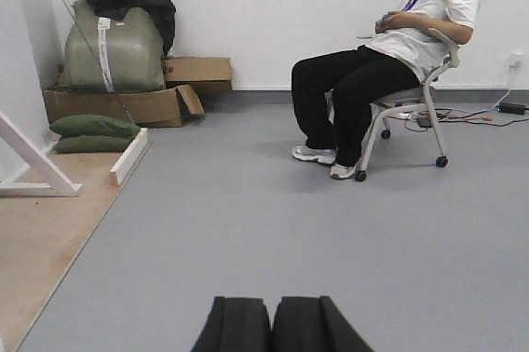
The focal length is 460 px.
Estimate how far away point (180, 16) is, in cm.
325.6
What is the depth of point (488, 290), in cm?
156.1
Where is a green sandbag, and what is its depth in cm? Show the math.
Pixel: (76, 125)
Endpoints: (49, 125), (137, 126)
Size in the image = √((137 - 49)² + (126 - 125)²) = 88 px
Physical size ≈ 47.4 cm
Distance from the camera = focal length · physical size / size in the image = 460 · 47.4 / 88 = 247.8 cm
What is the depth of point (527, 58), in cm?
339.8
